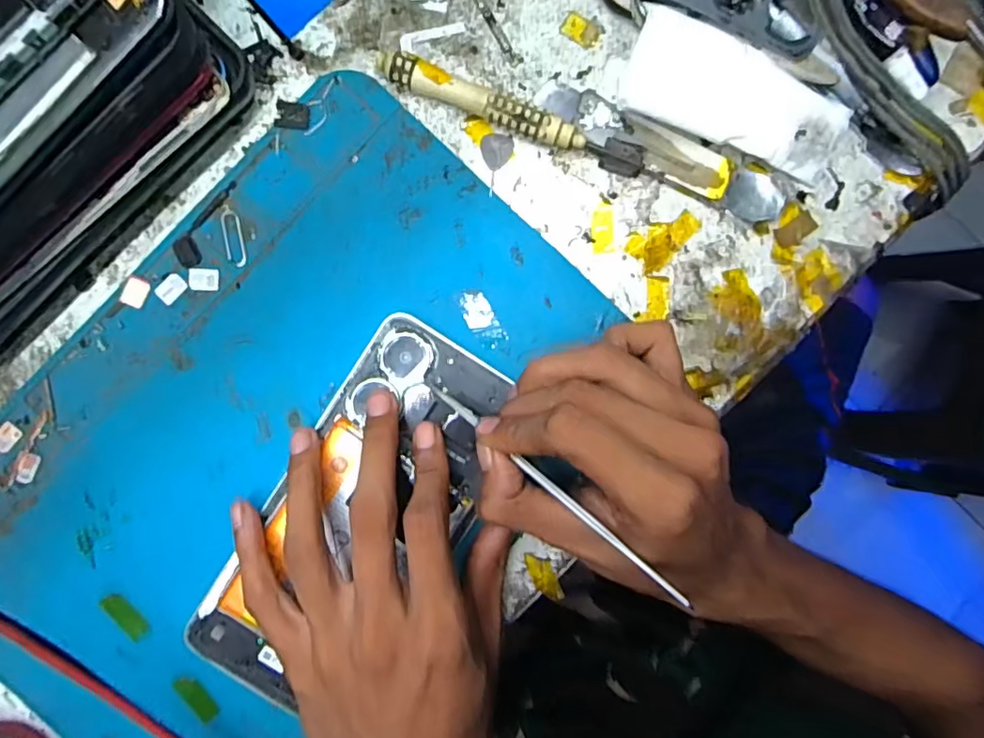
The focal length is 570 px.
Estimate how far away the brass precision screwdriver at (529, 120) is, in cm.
24.4
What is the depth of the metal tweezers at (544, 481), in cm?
21.7
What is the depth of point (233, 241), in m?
0.245
